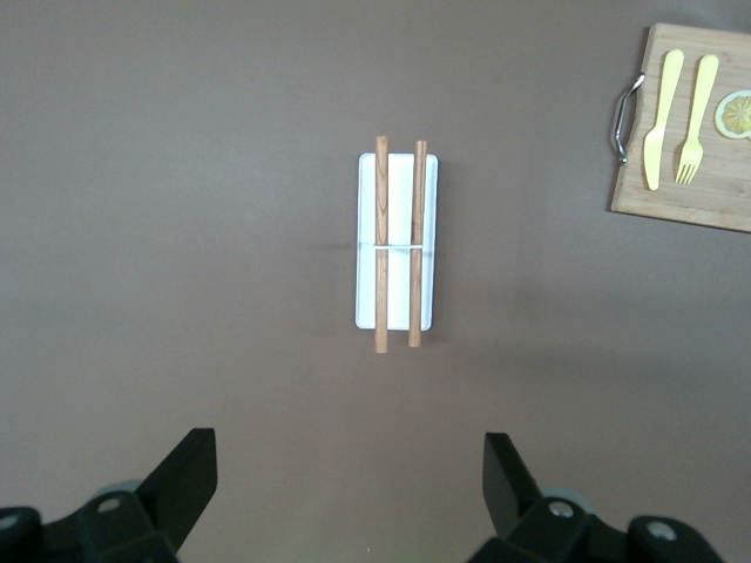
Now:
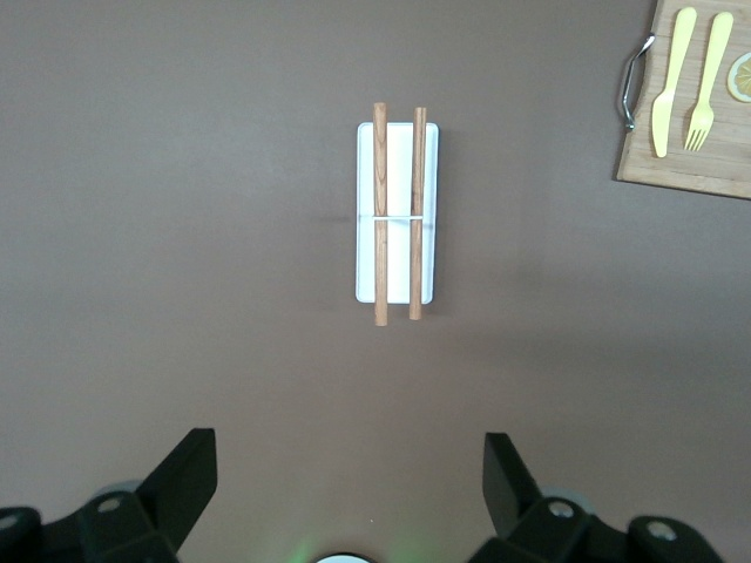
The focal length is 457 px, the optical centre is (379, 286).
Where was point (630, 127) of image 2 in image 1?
[623, 160]
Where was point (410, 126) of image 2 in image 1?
[410, 157]
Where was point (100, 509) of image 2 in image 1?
on the gripper
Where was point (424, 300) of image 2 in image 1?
[423, 327]
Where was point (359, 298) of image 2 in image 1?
[359, 325]
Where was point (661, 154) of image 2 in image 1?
[653, 187]
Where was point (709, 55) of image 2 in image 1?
[696, 94]
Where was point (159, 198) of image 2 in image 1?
[163, 224]
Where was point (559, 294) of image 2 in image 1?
[556, 322]
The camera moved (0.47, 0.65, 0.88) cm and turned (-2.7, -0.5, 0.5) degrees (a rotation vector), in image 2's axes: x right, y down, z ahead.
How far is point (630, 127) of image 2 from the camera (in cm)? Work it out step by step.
Match in image 1: (623, 160)
Lens distortion: small
Corrected for the turn = (623, 160) rotated by (2.7, 0.5, -0.5) degrees = (631, 134)
Shift in y = 134 - 127 = 7 px, too small to triangulate
Estimated depth ≈ 57.8 cm
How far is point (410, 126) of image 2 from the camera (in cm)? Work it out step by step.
Match in image 1: (410, 157)
Lens distortion: small
Corrected for the turn = (410, 157) rotated by (2.7, 0.5, -0.5) degrees = (413, 133)
Shift in y = 133 - 126 = 7 px, too small to triangulate
Estimated depth ≈ 58.6 cm
